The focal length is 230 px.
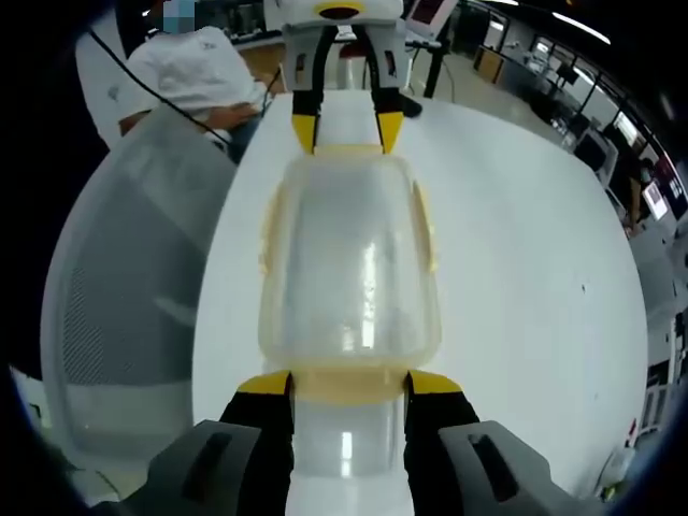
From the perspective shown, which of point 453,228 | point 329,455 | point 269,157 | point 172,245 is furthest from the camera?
point 269,157

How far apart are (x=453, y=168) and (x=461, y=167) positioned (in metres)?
0.02

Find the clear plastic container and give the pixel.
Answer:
(349, 269)

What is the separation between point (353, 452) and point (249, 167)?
0.39 m

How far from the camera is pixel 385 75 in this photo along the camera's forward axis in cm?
12.8

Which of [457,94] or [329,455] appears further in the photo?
[457,94]

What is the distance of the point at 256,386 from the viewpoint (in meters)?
0.09

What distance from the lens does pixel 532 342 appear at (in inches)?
8.19

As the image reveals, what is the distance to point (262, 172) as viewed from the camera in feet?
0.98

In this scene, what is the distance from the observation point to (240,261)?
0.24 meters

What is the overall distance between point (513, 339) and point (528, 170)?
37.8cm

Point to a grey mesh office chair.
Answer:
[129, 269]

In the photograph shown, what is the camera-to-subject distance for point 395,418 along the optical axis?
0.595ft

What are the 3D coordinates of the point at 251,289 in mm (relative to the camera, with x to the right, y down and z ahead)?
(-105, 27, 230)

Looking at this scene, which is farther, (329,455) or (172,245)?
(172,245)

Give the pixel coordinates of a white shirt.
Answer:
(199, 70)

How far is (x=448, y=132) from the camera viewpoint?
36.5 centimetres

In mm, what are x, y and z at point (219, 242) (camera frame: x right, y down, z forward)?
(-159, -28, 251)

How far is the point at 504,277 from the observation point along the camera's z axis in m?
0.24

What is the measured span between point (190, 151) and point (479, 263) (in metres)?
0.42
